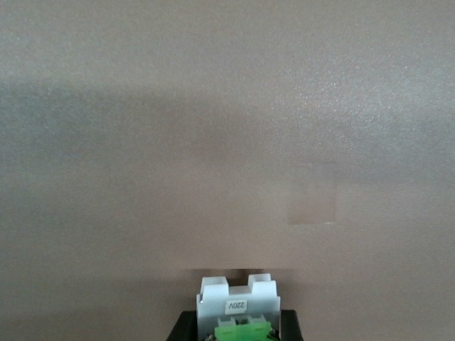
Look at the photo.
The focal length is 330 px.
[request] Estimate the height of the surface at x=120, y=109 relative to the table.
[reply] It's 0.0 centimetres up.
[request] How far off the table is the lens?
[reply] It's 14.7 centimetres up.
